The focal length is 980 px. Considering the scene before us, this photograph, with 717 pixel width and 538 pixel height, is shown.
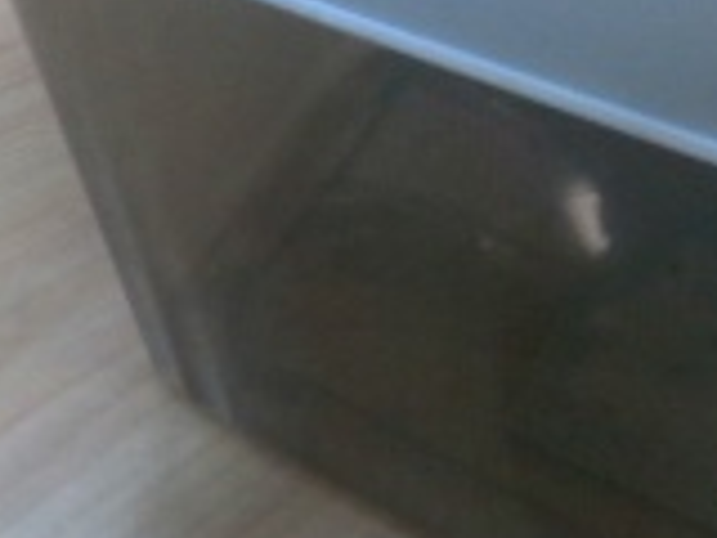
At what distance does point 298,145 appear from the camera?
0.10 meters

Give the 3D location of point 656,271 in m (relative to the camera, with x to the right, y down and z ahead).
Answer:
(0.027, 0.001, 0.097)

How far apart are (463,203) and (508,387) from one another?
0.03m

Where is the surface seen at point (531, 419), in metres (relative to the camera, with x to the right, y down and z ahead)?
(0.020, 0.019, 0.124)

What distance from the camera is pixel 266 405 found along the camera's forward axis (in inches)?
6.67

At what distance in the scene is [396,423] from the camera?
14.8 cm

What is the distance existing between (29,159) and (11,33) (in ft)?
0.15

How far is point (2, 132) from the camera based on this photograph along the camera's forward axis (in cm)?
22.9

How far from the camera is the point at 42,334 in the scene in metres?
0.20

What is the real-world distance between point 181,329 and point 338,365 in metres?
0.04

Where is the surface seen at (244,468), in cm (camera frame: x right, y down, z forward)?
(-2.1, 3.7, 18.0)

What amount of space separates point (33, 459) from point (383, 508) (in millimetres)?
66

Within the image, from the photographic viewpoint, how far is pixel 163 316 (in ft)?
0.54

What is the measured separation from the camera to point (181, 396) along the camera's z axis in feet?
0.61

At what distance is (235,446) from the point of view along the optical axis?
18.2 cm

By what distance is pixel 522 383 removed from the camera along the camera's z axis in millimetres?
117
